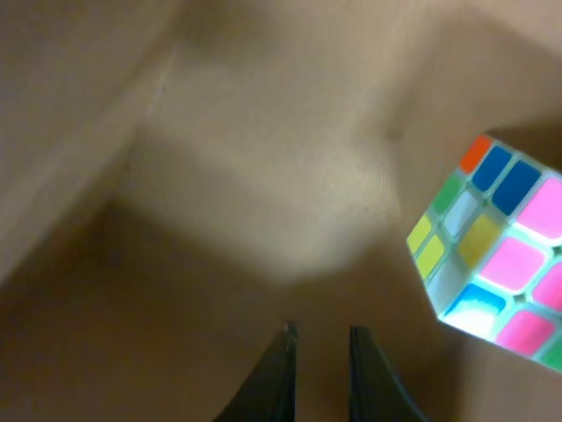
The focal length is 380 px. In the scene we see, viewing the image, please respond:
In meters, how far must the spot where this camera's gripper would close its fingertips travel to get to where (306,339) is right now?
0.11

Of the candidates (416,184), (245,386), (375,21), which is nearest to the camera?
(245,386)

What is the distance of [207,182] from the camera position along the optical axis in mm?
173

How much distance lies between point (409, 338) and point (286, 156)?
4.40 inches

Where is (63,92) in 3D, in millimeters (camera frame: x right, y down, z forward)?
(-52, -29, 95)

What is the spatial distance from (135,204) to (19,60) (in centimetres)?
10.2

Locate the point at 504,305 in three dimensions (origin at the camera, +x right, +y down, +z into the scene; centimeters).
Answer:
(7.2, 3.0, 11.7)

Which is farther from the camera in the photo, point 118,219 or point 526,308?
point 118,219

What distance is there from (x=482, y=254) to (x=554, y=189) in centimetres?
2.7

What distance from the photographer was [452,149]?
153 millimetres

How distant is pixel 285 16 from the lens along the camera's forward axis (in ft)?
0.47

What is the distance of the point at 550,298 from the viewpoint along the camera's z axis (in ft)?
0.37

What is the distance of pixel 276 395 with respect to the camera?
0.06 metres

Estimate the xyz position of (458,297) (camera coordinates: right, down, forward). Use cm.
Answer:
(5.6, 2.7, 11.5)

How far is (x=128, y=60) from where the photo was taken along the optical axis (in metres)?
0.11

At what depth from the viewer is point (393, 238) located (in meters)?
0.17

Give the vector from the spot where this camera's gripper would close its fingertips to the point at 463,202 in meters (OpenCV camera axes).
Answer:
(0.059, -0.038, 0.040)

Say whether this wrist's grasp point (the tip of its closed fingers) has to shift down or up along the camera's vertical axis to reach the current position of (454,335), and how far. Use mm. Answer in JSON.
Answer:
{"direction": "down", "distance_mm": 29}

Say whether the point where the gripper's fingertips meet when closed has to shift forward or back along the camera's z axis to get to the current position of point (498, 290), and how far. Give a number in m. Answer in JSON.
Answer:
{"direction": "forward", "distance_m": 0.021}

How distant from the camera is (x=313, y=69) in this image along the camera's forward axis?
5.91 inches

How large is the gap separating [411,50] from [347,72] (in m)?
0.03

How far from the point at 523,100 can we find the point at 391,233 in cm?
7.7

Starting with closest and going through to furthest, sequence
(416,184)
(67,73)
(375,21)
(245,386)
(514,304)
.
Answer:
(245,386) → (67,73) → (514,304) → (375,21) → (416,184)

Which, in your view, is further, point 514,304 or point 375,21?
point 375,21

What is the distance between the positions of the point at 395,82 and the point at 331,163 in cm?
4.1

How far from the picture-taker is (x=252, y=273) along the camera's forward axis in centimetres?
18.6
